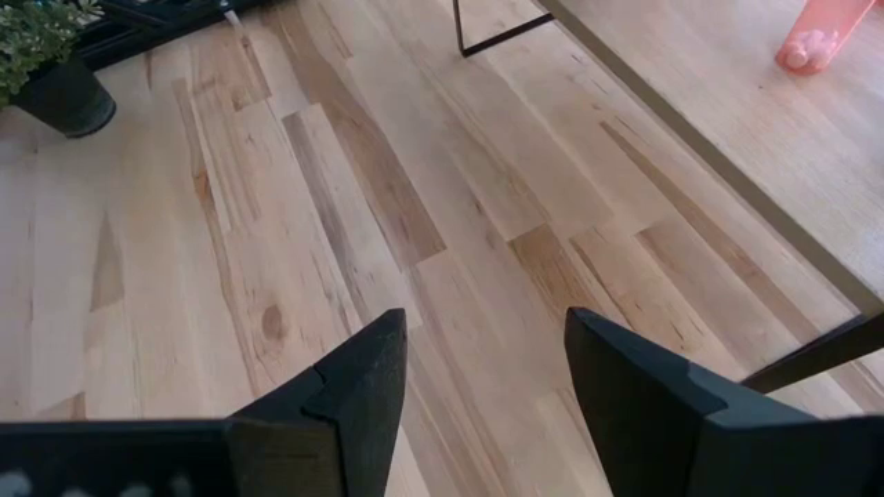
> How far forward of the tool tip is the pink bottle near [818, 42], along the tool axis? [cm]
14cm.
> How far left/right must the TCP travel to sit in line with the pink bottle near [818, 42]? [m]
Right: 0.17m.
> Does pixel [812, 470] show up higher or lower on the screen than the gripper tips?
Lower.
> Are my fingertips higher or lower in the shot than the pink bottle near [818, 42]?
Lower.
